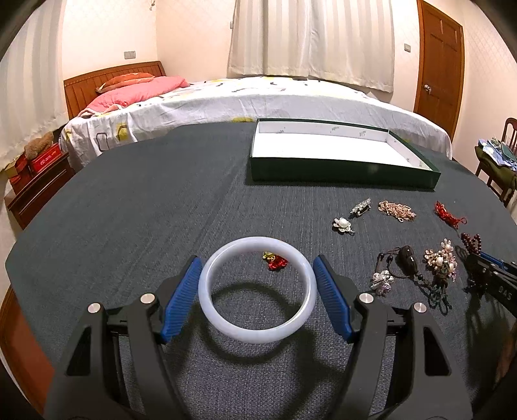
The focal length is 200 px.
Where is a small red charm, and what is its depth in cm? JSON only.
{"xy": [275, 261], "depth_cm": 16.2}
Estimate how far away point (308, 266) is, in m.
0.111
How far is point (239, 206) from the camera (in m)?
0.227
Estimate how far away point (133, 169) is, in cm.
31.9
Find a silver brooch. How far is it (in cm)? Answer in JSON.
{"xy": [359, 209], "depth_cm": 20.4}
